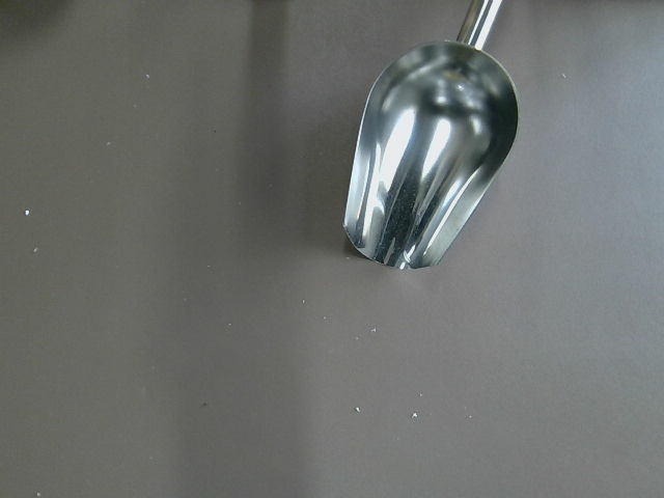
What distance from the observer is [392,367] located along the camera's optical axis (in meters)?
0.333

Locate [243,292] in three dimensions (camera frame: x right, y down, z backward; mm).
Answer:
(-63, 31, -338)

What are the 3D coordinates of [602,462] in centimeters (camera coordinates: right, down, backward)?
(18.4, 14.7, -32.7)

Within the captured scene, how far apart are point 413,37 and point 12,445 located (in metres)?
0.406

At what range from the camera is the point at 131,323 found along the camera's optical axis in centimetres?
33.8

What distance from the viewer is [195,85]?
1.145 ft

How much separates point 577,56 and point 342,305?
24.7cm

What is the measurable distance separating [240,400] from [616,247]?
0.933 ft

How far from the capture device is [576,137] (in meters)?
0.342

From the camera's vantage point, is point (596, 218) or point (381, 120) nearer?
point (381, 120)

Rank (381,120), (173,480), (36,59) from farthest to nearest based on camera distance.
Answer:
(36,59)
(173,480)
(381,120)

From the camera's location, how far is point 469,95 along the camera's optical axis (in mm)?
312

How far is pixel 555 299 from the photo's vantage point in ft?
1.098

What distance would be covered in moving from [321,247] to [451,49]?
6.06 inches

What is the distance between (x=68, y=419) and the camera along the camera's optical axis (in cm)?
33.4

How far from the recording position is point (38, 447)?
33.3cm

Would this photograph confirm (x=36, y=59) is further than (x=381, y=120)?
Yes

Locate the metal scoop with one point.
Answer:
(431, 156)
